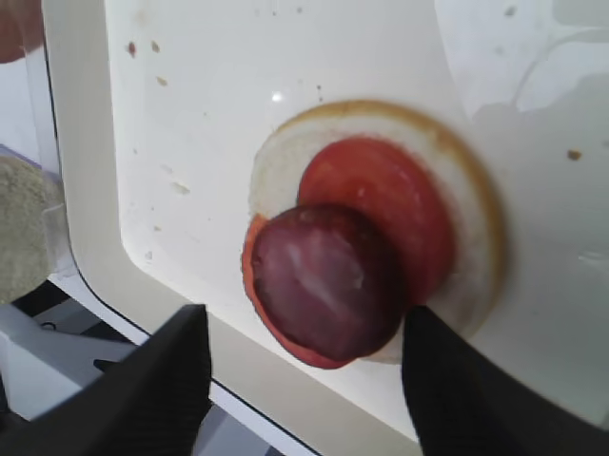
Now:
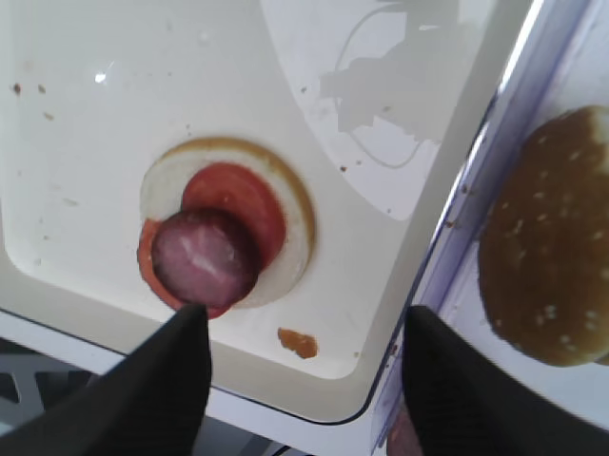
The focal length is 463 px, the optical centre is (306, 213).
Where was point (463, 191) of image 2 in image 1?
out of view
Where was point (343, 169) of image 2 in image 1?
[573, 156]
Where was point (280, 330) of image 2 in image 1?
hidden
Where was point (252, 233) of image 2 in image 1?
[397, 249]
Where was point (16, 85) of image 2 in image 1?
[131, 44]
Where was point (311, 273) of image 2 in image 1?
[488, 325]
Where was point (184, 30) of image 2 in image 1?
out of view
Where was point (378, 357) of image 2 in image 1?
out of view
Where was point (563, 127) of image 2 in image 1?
out of view
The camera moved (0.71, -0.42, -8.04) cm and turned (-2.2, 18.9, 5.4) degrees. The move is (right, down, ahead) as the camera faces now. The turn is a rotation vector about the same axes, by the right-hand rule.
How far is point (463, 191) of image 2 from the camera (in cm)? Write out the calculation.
In image 1: out of view, so can't triangulate
Depth by eye ≈ 21.4 cm
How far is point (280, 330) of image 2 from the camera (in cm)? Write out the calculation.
In image 1: hidden, so can't triangulate
Depth by eye ≈ 27.2 cm
